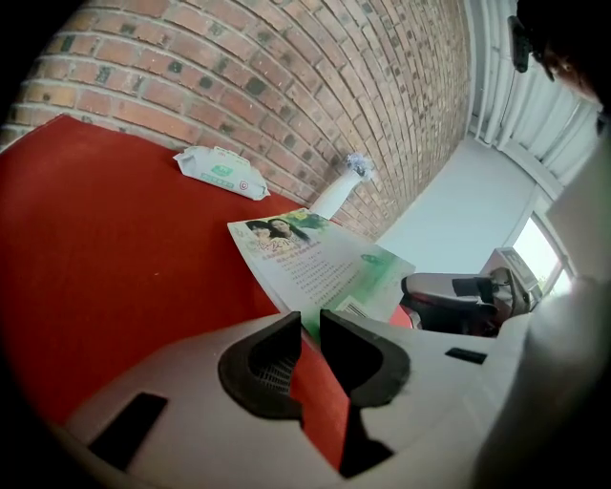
Q: Along the camera's depth axis, how much farther is the surface at 338,192 than the surface at 247,211? Answer in m. Answer in JSON.
A: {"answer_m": 0.254}
Q: How far away from the viewer does the surface at 397,229 sit? Answer in m. Answer in JSON.
A: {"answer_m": 1.492}
Q: Which is nearer to the camera, would you say: the surface at 399,209 or the surface at 387,201? Answer in JSON.
A: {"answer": "surface at 387,201"}
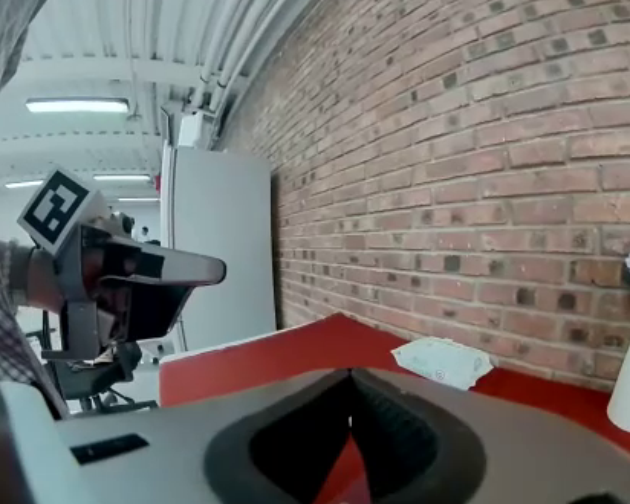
Q: Along the camera's depth axis, how much farther is the surface at 216,145 than the surface at 373,254? Answer in m. Answer in JSON.
A: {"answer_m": 2.563}
Q: How far away from the viewer does the surface at 519,394 sit? Answer in m. Answer in JSON.
A: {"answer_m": 0.279}
Q: Which is nearer to the camera, would you say: the surface at 268,151 or the surface at 421,49? Answer in JSON.
A: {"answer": "surface at 421,49"}
